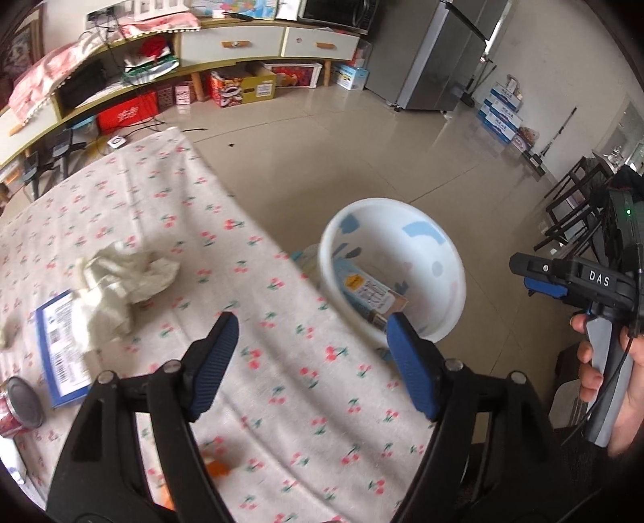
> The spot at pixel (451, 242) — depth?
Approximately 29.2 centimetres
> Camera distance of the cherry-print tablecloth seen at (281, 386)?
Approximately 16.3 centimetres
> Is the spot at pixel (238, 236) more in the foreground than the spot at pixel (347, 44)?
Yes
